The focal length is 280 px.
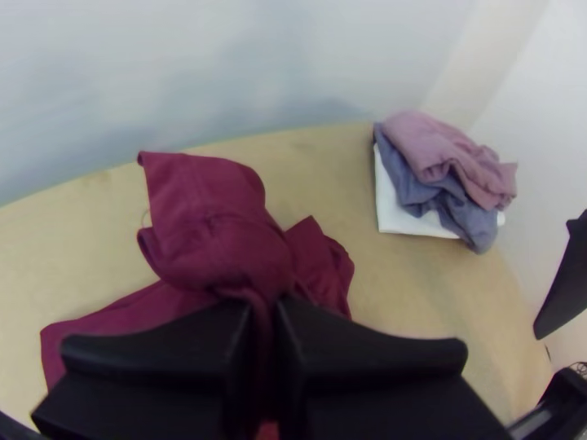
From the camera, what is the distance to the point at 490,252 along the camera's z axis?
1.508 ft

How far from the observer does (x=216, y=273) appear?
0.306ft

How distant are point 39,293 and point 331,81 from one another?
0.57 meters

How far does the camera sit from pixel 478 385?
0.29 metres

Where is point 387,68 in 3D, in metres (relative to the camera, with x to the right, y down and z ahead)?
(0.224, -0.344, 0.554)

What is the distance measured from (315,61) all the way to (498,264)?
51.5cm

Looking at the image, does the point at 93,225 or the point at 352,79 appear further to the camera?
the point at 352,79

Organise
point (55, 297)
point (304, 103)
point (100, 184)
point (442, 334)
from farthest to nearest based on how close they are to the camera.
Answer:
point (304, 103) → point (442, 334) → point (100, 184) → point (55, 297)

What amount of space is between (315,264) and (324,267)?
1.1cm

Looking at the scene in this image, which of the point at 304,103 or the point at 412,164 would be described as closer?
the point at 412,164

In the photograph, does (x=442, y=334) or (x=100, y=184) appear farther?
(x=442, y=334)

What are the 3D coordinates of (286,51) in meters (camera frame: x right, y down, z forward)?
(-0.004, -0.259, 0.378)

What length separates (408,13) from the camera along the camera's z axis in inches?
16.91

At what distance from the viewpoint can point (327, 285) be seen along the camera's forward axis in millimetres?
280

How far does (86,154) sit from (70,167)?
0.03 metres

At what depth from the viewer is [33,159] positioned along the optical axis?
0.779 feet

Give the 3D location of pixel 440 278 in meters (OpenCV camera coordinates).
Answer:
(0.222, 0.085, 0.374)

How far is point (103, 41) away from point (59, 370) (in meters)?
0.34

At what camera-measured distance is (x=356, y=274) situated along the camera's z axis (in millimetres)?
332

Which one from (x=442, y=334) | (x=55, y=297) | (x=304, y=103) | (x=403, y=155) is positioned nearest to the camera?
(x=55, y=297)

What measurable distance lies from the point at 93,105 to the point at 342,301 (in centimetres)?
36.9

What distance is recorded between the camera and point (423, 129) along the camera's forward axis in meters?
0.35

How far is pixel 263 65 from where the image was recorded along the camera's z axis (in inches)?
14.88
